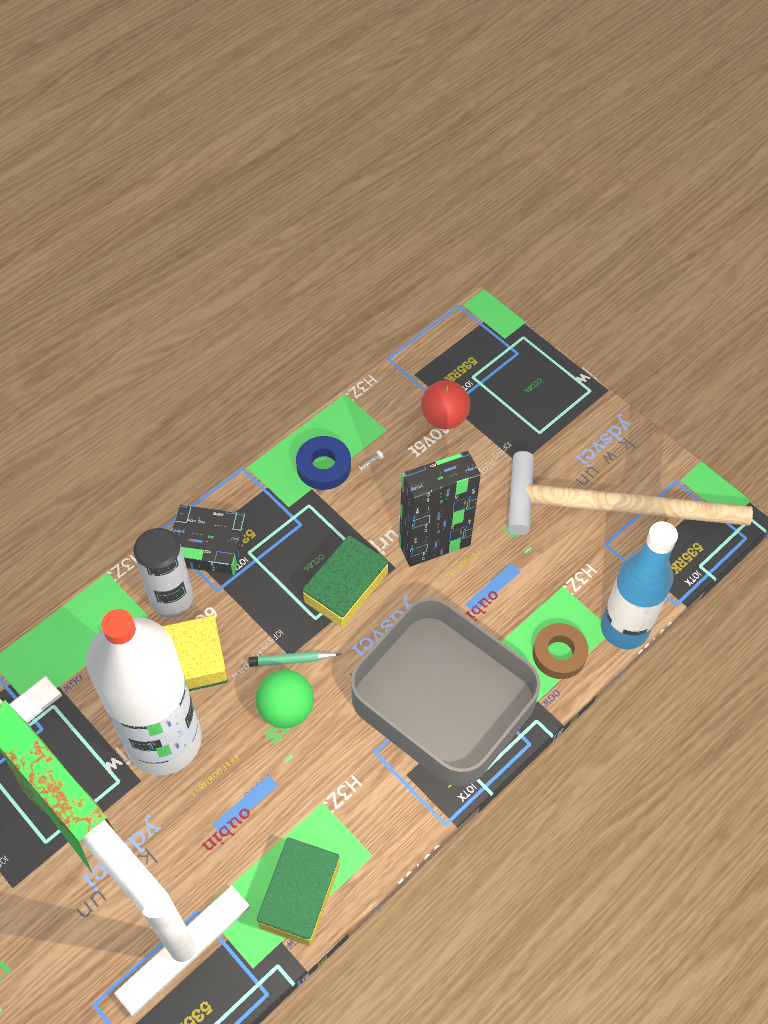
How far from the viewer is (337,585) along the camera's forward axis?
4.987ft

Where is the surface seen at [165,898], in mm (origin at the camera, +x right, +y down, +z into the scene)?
(-200, 354, 1154)

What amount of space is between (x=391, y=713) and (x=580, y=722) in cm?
93.2

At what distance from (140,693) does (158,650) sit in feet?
0.15

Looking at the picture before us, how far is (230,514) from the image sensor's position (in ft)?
5.17

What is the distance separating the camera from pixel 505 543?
5.220 feet

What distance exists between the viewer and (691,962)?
210.8 cm

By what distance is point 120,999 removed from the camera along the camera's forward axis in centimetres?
130.1

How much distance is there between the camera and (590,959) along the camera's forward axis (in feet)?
6.92

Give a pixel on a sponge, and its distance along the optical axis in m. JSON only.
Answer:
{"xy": [345, 581], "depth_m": 1.523}

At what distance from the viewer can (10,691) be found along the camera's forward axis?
148.3 cm

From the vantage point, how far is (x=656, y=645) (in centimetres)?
240.0

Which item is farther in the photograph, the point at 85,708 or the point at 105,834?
the point at 85,708

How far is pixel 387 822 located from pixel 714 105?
2.36m

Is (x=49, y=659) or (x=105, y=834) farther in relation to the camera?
(x=49, y=659)

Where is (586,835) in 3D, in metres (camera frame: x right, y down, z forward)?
(0.356, 0.569, 2.214)

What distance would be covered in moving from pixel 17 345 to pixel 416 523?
1561 millimetres

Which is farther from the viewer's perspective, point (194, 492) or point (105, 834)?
point (194, 492)
